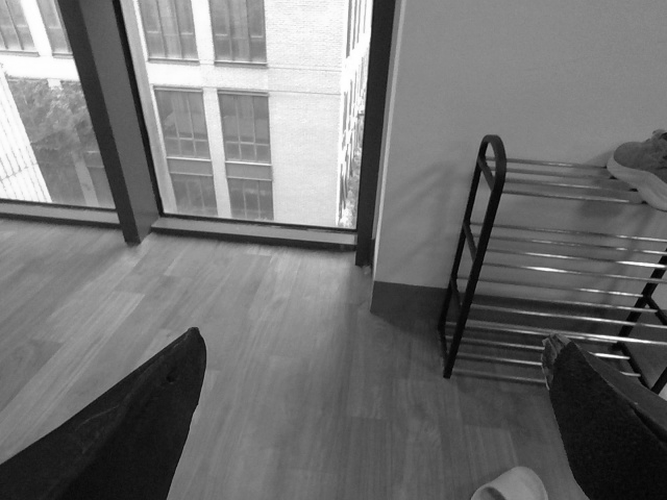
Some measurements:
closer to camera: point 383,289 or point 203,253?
Point 383,289
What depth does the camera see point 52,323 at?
42.3 in
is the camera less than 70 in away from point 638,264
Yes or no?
Yes
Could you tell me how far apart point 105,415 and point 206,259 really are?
51.5 in
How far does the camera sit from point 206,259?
52.2 in
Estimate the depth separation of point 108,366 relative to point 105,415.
34.7 in
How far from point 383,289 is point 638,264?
21.6 in
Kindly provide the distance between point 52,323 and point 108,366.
10.1 in
